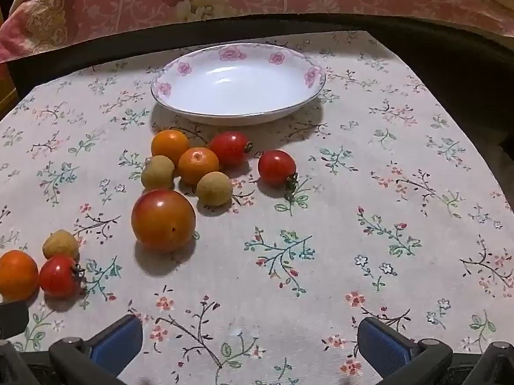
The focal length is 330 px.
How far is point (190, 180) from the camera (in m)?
0.256
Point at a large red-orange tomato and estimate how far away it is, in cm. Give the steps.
Location: (162, 216)
Edges: (131, 220), (195, 220)
Size in pixels = 195 - 131 = 64 px
Real size ≈ 4.3 cm
Depth = focal length × real size / size in pixels = 330 × 4.3 / 64 = 22.2 cm
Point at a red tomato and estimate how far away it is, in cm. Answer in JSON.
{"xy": [230, 146], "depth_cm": 26.0}
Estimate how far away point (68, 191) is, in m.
0.266
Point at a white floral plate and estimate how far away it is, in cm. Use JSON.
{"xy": [236, 84], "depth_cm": 35.8}
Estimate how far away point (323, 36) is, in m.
0.412
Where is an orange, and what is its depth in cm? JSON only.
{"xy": [17, 270], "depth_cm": 18.6}
